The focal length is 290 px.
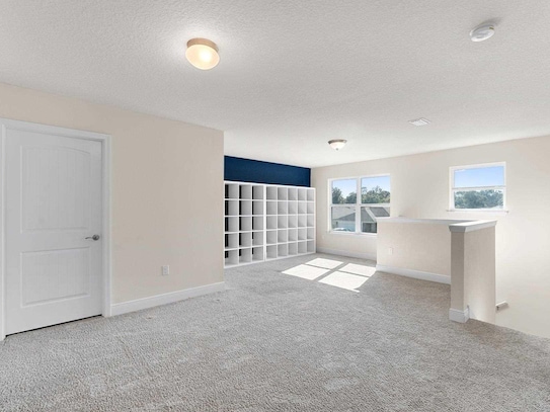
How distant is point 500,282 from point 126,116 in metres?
6.03

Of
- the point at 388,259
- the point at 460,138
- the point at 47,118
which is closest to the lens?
the point at 47,118

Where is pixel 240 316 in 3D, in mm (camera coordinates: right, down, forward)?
(-373, 1215, 3245)

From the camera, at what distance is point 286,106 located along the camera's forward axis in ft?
10.8

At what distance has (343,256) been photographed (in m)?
7.16

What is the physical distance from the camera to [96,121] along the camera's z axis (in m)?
3.24

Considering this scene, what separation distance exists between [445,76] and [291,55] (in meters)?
1.38

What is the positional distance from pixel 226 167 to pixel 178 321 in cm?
382

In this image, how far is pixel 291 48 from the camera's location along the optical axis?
6.86 feet

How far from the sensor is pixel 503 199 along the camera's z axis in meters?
4.76

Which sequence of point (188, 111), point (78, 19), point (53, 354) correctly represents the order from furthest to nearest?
point (188, 111), point (53, 354), point (78, 19)

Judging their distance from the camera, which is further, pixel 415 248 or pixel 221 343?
pixel 415 248

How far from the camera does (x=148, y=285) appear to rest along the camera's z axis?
11.7 ft

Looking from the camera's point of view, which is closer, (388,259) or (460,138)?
(460,138)

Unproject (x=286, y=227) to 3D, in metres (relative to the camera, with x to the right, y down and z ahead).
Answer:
(0.28, 0.52, 7.21)

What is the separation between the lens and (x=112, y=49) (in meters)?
2.15

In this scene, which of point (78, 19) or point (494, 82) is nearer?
point (78, 19)

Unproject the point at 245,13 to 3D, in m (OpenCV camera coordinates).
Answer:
(-0.17, -1.13, 1.74)

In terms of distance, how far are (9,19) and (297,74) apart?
75.2 inches

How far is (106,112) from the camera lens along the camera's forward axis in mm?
3301

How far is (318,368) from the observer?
2163mm

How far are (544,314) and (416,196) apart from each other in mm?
2693

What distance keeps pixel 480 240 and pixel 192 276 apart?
12.1ft
